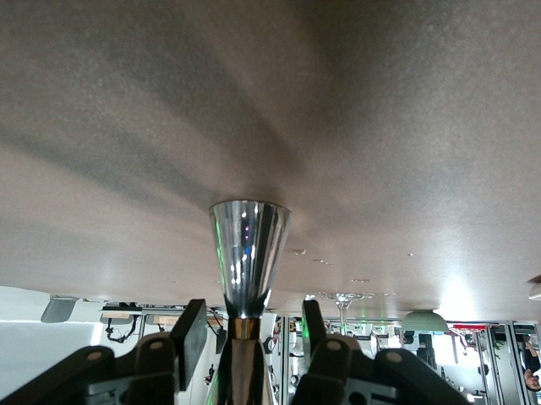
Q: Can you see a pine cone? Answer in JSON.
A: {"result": false}
